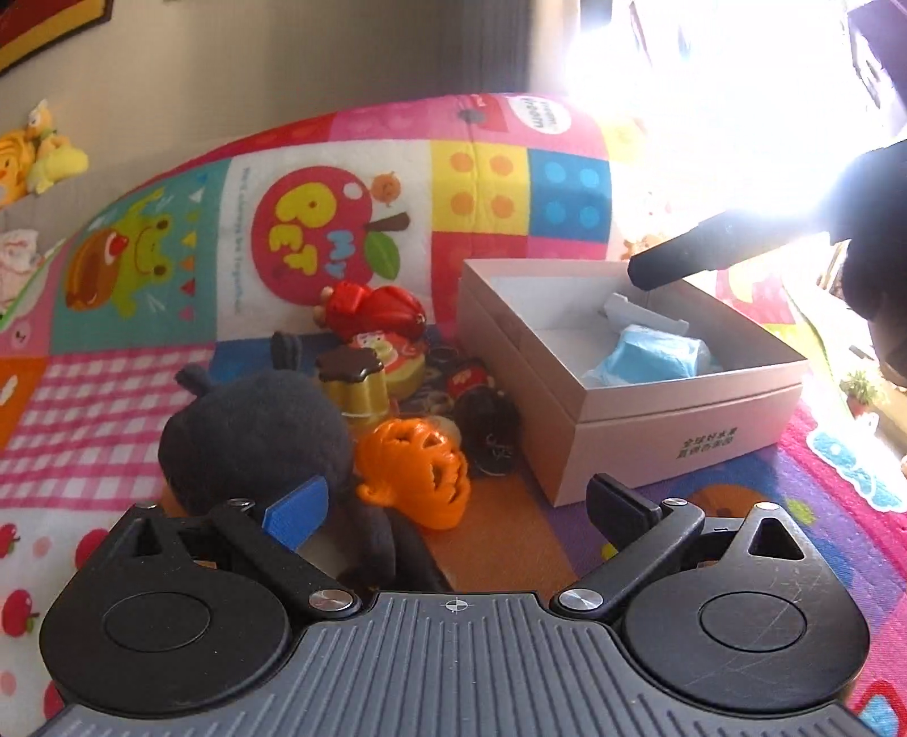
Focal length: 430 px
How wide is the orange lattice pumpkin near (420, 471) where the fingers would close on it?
About 6 centimetres
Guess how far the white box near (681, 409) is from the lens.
About 19 centimetres
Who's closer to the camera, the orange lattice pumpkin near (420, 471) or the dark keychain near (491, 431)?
The orange lattice pumpkin
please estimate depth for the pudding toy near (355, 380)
About 22 centimetres
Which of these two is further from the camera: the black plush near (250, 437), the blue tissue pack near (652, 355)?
The blue tissue pack
